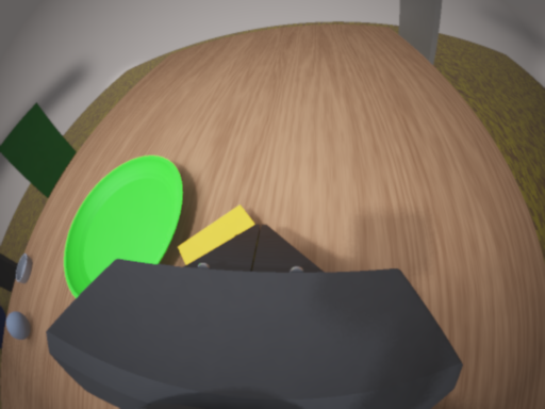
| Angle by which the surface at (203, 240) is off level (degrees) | 0 |
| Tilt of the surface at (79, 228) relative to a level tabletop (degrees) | 45 |
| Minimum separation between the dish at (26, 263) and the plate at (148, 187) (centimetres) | 15.3 |
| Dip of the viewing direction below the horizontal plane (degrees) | 55 |
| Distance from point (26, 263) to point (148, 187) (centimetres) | 27.5 |
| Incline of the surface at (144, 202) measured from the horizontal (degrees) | 0 |
